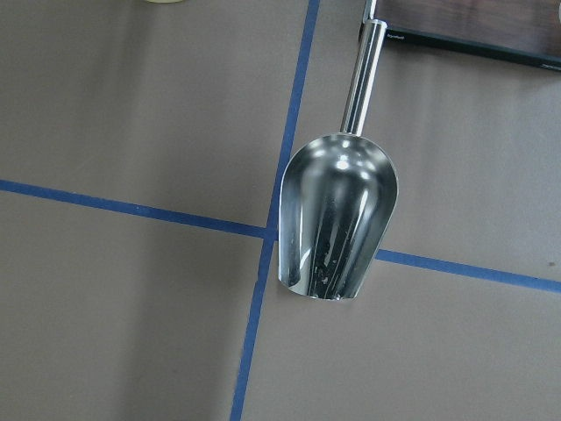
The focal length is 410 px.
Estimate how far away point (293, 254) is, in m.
0.36
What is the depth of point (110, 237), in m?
0.38
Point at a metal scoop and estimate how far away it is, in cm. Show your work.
Position in the image: (339, 180)
Opposite edges: (306, 145), (396, 178)
Apparent size = √((396 - 306)² + (178 - 145)²) = 96 px
Actual size ≈ 7.9 cm
Depth = focal length × actual size / apparent size = 410 × 7.9 / 96 = 33.7 cm
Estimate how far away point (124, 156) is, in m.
0.38
